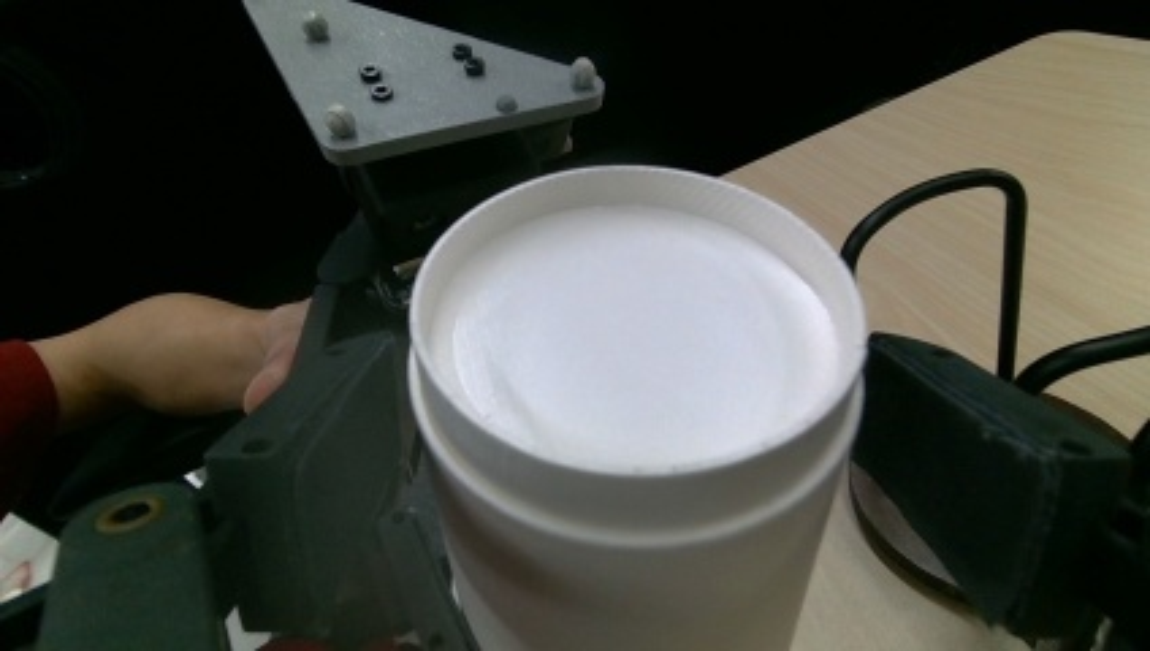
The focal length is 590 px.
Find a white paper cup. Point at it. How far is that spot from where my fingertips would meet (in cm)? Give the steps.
Where the fingertips would meet: at (620, 359), depth ~ 11.2 cm
White paper cup: at (641, 321), depth ~ 8.7 cm
Forward = object depth - fingertip depth = 8.7 - 11.2 = -2.5 cm
Right of the fingertips ~ 0.1 cm
Down from the fingertips ~ -0.7 cm
Total distance = sqrt(forward**2 + right**2 + down**2) = sqrt((-2.5)**2 + 0.1**2 + (-0.7)**2) = 2.6 cm
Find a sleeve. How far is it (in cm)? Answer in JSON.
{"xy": [31, 410], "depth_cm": 36.0}
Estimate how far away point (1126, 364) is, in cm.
27.2
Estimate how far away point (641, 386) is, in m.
0.081
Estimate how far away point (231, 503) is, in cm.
6.4
